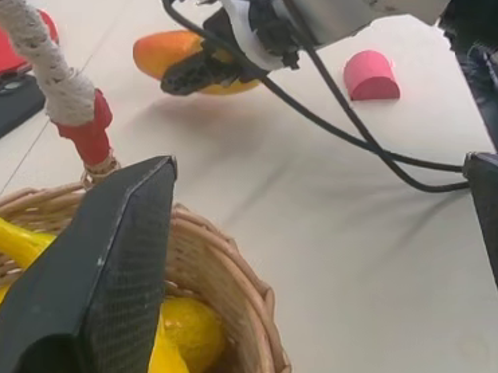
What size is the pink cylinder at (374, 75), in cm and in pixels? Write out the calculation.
Actual size ≈ 4.6 cm
Edges: (344, 77), (393, 74)
Size in pixels = √((393 - 344)² + (77 - 74)²) = 49 px
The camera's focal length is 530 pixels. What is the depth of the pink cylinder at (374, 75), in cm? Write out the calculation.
Depth = focal length · actual size / size in pixels = 530 · 4.6 / 49 = 49.8 cm
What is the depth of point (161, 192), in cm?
9.2
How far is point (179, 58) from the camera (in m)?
0.457
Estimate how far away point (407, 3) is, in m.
0.331
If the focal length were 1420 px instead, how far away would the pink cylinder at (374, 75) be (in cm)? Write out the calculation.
Depth = focal length · actual size / size in pixels = 1420 · 4.6 / 49 = 133.3 cm
